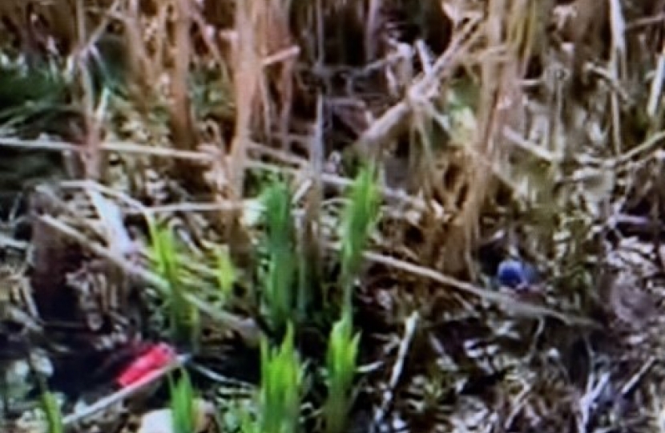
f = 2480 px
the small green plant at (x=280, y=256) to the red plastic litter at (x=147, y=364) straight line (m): 0.20
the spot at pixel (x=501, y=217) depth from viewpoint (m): 2.85
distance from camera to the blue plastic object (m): 2.81
